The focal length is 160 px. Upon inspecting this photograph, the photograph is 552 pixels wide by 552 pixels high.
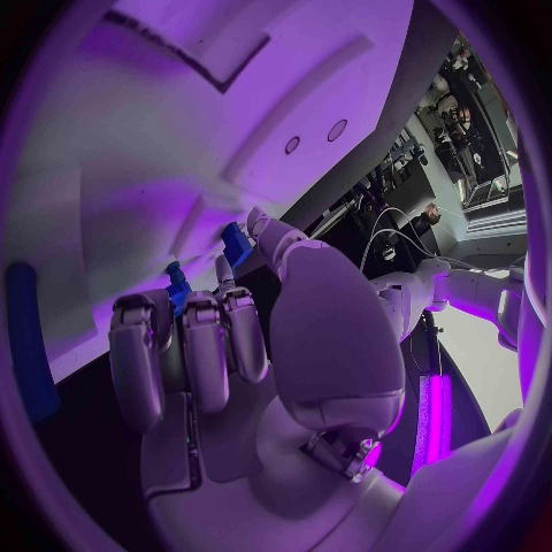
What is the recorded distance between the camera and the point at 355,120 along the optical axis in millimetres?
100

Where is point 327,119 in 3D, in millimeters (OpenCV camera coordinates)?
(39, -87, 83)

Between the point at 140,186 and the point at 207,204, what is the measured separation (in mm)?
45

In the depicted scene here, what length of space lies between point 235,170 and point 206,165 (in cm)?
1.9

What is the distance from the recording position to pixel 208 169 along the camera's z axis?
0.07 m

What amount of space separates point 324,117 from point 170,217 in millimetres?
113

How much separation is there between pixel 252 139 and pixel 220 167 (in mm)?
22

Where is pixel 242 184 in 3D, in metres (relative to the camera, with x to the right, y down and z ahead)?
(-0.020, -0.049, 0.096)

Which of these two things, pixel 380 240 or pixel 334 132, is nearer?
pixel 334 132

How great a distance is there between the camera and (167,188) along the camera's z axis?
6.3cm

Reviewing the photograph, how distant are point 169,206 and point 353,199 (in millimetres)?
1507

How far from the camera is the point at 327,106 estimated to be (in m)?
0.07

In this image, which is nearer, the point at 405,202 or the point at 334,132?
the point at 334,132

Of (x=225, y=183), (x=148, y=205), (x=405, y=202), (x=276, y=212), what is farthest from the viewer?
(x=405, y=202)

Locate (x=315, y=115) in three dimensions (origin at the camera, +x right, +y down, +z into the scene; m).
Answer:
(0.028, -0.081, 0.076)

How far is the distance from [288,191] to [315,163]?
0.04m

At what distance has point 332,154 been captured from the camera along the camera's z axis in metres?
0.14

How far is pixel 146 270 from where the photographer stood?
3.93 inches

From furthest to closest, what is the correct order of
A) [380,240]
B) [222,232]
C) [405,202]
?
[380,240]
[405,202]
[222,232]

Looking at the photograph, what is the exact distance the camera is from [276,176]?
116mm

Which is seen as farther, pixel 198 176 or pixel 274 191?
pixel 274 191

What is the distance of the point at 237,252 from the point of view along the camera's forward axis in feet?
0.41

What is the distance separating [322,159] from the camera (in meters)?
0.14
